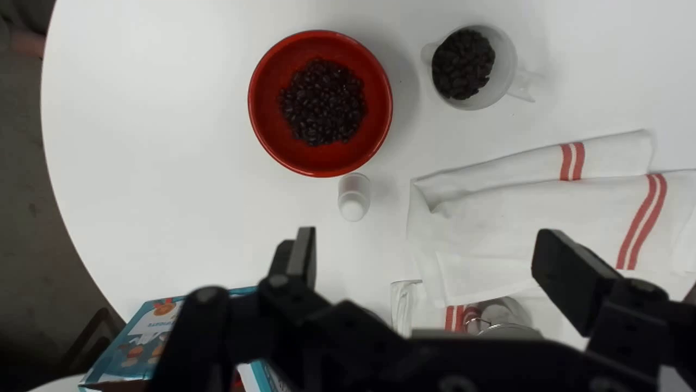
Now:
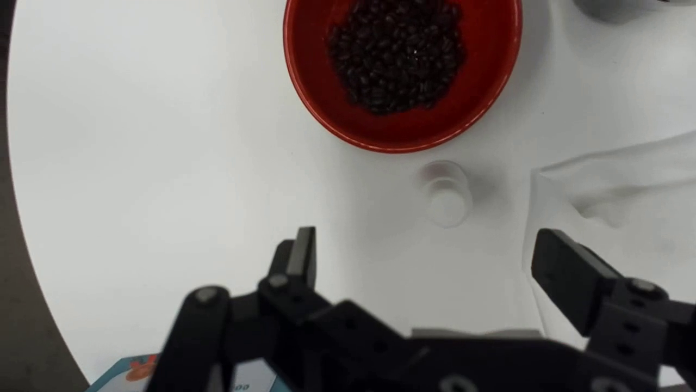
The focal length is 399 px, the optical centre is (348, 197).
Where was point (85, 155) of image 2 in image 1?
[108, 168]
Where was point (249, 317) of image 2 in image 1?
on the gripper
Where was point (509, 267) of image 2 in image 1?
[399, 236]
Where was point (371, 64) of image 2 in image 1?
[307, 114]
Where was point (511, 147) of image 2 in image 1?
[398, 165]
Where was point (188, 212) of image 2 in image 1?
[187, 205]
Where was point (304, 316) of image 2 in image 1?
on the gripper
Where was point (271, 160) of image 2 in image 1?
[243, 171]
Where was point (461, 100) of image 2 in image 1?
[363, 141]
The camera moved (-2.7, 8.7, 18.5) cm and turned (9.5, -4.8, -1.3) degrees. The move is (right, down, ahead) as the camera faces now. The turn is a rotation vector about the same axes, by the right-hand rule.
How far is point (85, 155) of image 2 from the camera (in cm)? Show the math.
Same point in image 1: (108, 168)
Lens distortion: small
Without the rotation = (108, 168) rotated by (-9.5, 4.8, 1.3) degrees = (151, 229)
Disparity in y = 229 - 155 = 74 px
Pixels from centre = 229 - 197 = 32 px
Depth = (focal length * move down - pixels from centre * move ahead) / disparity = (399 * 8.7 - 32 * 18.5) / 74 = (3471.3 - 592) / 74 = 2879.3 / 74 = 38.9 cm
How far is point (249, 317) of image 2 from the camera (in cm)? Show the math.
Same point in image 1: it moves with the camera, so can't triangulate
Depth by eye: about 10.9 cm
